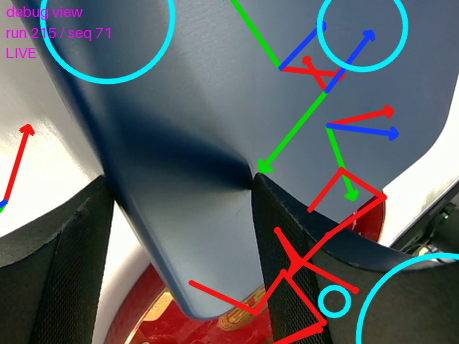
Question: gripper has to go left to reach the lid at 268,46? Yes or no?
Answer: No.

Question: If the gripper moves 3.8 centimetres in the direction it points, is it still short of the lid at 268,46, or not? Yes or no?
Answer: No.

